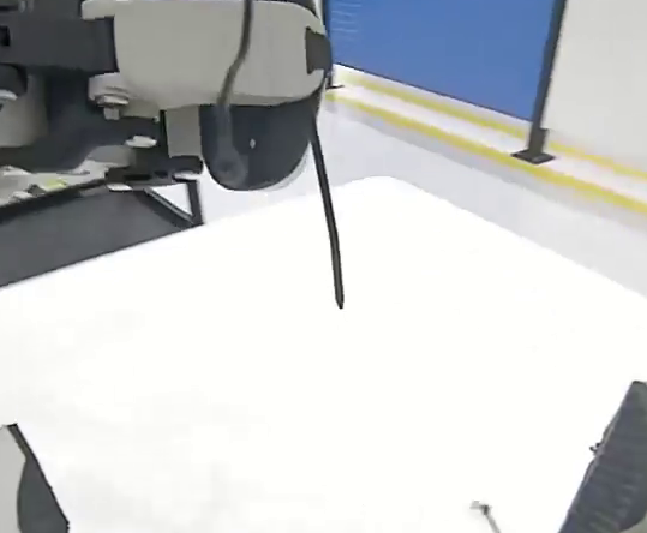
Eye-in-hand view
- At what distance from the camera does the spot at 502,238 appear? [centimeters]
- ~57.3 centimeters
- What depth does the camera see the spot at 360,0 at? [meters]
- ~2.296 meters
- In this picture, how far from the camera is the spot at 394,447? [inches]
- ~13.9 inches
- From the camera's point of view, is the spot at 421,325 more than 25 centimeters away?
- yes
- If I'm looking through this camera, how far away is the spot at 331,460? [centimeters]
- ~34.5 centimeters
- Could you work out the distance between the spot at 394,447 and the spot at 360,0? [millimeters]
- ~2218 millimeters
